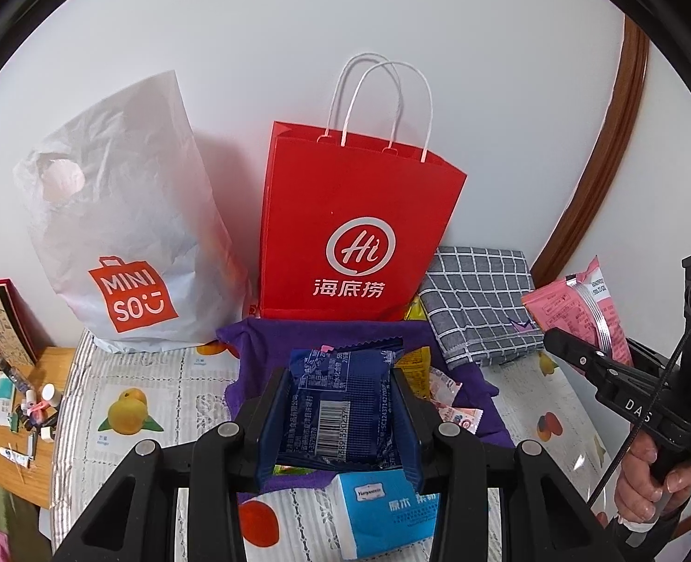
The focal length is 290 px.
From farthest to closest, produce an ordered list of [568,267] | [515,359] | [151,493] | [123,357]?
[568,267]
[515,359]
[123,357]
[151,493]

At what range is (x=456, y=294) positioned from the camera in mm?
478

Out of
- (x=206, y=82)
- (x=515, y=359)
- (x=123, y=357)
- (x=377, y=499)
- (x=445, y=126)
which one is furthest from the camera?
(x=515, y=359)

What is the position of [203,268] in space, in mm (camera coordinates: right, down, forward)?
(-147, -15, 270)

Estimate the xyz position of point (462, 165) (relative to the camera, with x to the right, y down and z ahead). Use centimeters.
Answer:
(19.4, -19.5, 42.1)

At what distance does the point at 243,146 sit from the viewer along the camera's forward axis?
319 mm

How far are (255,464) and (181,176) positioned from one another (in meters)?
0.24

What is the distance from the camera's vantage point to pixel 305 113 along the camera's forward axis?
1.025 ft

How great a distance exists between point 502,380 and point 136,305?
55.6 centimetres

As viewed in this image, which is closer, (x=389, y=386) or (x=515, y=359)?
(x=389, y=386)

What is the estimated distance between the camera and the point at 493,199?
0.48 m

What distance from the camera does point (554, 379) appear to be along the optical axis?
1.482ft

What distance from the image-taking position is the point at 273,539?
18.5 centimetres

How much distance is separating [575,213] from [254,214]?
28.14 inches

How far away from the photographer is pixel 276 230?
0.30 m

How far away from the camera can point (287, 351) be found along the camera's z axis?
14.64 inches

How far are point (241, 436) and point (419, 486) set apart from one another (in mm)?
51

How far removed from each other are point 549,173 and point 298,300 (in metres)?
0.57

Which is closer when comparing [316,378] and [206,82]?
[316,378]

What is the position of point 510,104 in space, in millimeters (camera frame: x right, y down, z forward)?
(277, -301, 351)

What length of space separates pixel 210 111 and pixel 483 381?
20.34 inches

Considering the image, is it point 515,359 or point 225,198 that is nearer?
point 225,198

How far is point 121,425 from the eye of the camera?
221 mm
